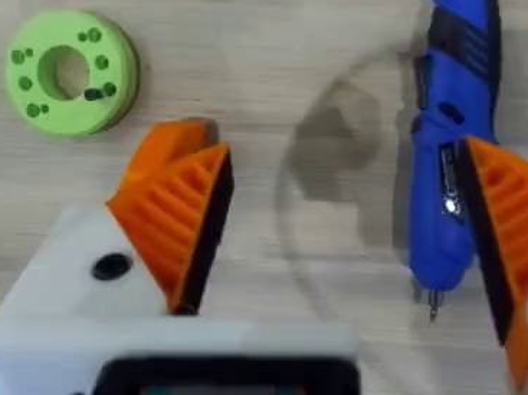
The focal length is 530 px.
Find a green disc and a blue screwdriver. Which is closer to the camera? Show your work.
Green disc: at (62, 33), depth ~ 36.2 cm
Blue screwdriver: at (459, 65), depth ~ 32.6 cm
Depths: 32.6 < 36.2
Closer to the camera: blue screwdriver
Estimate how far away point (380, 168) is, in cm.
37.2
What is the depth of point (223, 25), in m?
0.373
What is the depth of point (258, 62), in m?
0.373
